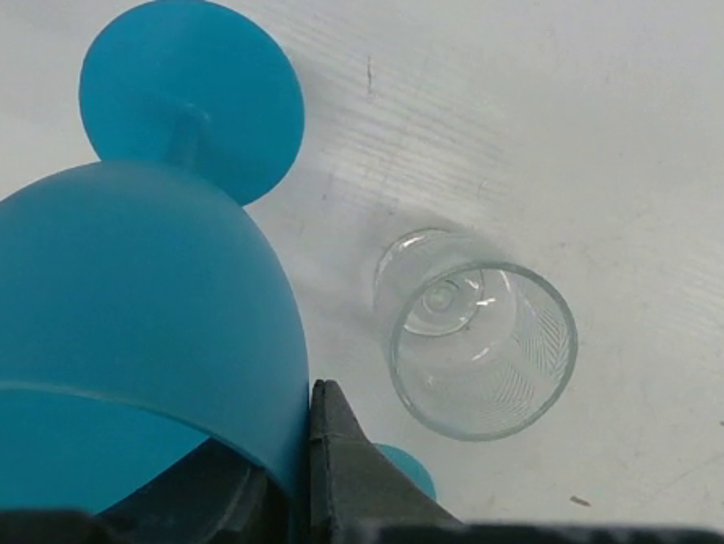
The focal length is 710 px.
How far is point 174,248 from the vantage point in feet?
0.381

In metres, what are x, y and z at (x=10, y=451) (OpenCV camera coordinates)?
(-0.069, 0.035, 0.132)

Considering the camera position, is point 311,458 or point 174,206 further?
point 174,206

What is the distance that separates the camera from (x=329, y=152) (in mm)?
346

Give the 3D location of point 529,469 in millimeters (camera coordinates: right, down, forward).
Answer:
(93, 110, 389)

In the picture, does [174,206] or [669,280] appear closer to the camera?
[174,206]

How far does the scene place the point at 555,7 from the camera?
34.0 centimetres

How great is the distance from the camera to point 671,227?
1.201 ft

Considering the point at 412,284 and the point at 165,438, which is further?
the point at 412,284

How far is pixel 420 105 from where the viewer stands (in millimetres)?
344

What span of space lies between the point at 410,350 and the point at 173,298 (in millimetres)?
267

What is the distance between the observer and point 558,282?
0.367 metres

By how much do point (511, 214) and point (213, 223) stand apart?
252 mm

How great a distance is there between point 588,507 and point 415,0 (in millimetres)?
285

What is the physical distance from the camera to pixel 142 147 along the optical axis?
0.737 feet

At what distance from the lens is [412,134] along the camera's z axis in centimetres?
34.7

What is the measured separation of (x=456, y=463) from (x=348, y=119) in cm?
19.2
